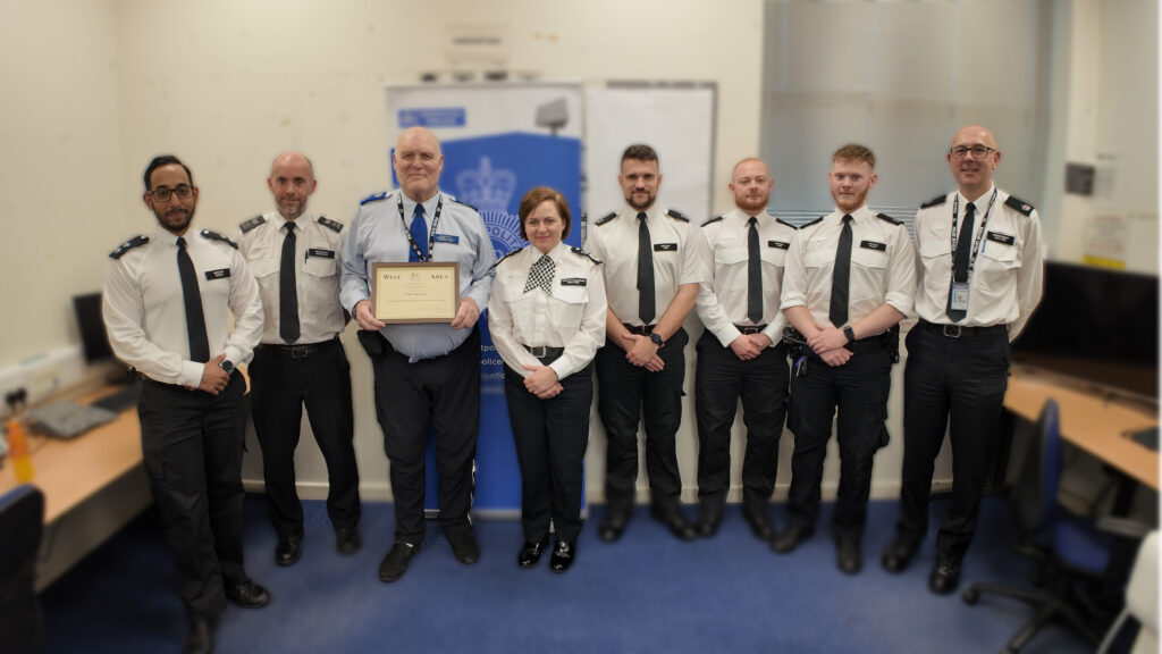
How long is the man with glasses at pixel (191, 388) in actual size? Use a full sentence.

The real-world length of the man with glasses at pixel (191, 388) comes to approximately 1.82 m.

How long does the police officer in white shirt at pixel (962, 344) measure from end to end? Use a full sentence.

The actual length of the police officer in white shirt at pixel (962, 344) is close to 1.66 m.

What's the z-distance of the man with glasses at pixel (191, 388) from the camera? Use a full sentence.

The z-distance from the camera to the man with glasses at pixel (191, 388) is 2.43 m.

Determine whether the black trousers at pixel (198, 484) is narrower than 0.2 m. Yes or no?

No

